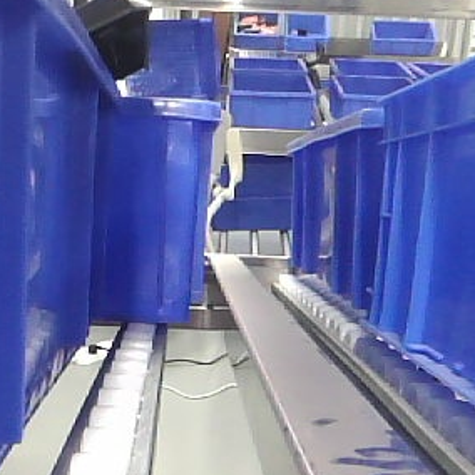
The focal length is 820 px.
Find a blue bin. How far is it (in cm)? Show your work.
Location: (154, 146)
Endpoints: (148, 321), (161, 99)
Span in the image = √((161 - 148)² + (321 - 99)²) = 222 px
Real span ≈ 17.2 cm
Distance = focal length · real span / span in the image = 820 · 17.2 / 222 = 63.5 cm
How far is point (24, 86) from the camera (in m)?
0.286
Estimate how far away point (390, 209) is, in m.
0.542
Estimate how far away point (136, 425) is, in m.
0.425
